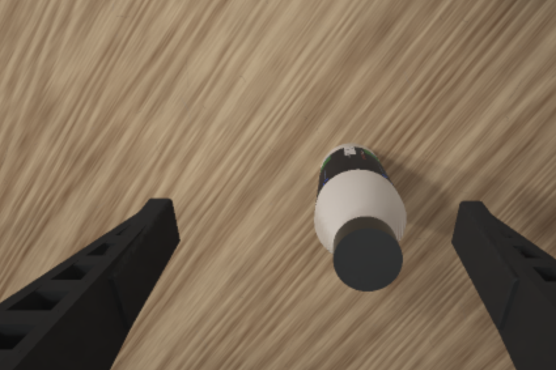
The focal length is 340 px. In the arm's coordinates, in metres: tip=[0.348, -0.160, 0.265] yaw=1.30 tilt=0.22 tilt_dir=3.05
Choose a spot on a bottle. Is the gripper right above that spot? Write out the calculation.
Bottle: pixel (361, 212)
Going straight down, the gripper lands at: (325, 139)
Gap right in the picture ≈ 0.019 m
Gap up in the picture ≈ -0.013 m
Picture right, in the arm's axes = (cos(yaw), sin(yaw)) = (cos(1.30), sin(1.30)) = (0.267, 0.964)
Picture up, in the arm's axes = (-sin(yaw), cos(yaw)) = (-0.964, 0.267)
Move = gap right * picture right + gap up * picture up = 0.019 * (0.267, 0.964) + (-0.013) * (-0.964, 0.267) = (0.018, 0.015) m
Goal = tip + move = (0.348, -0.160) + (0.018, 0.015) = (0.366, -0.145) m
Distance to move = sqrt(0.018^2 + 0.015^2) = 0.023 m
Lined up (within 0.02 m)? 0.023 >= 0.02, so no
